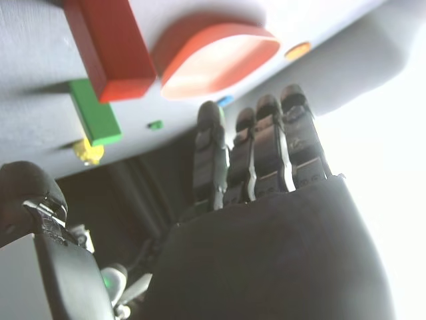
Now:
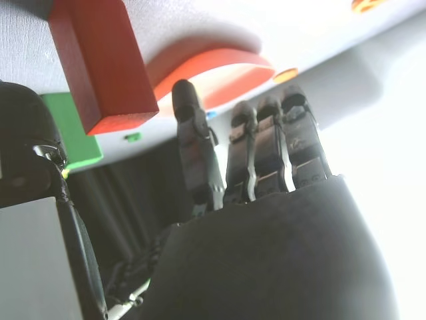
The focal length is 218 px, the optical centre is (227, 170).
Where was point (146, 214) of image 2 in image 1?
[173, 201]
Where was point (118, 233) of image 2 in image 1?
[148, 218]
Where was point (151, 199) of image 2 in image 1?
[177, 186]
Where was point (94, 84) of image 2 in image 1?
[100, 54]
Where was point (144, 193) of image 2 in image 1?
[170, 181]
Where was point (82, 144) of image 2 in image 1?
[103, 123]
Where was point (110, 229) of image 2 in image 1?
[141, 215]
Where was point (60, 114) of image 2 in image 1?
[84, 98]
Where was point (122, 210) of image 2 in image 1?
[151, 197]
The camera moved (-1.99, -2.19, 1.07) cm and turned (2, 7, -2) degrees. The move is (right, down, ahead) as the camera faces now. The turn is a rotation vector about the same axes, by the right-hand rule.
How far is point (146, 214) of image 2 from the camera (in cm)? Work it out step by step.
In image 1: (173, 201)
Lens distortion: small
Without the rotation = (173, 201) rotated by (-2, -7, 2) degrees = (142, 208)
Shift in y = 208 - 214 = -6 px, too small to triangulate
Estimated depth: about 79.6 cm
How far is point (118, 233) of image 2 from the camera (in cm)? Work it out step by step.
In image 1: (148, 218)
Lens distortion: small
Without the rotation = (148, 218) rotated by (-2, -7, 2) degrees = (114, 225)
Shift in y = 225 - 233 = -8 px, too small to triangulate
Estimated depth: about 74.5 cm
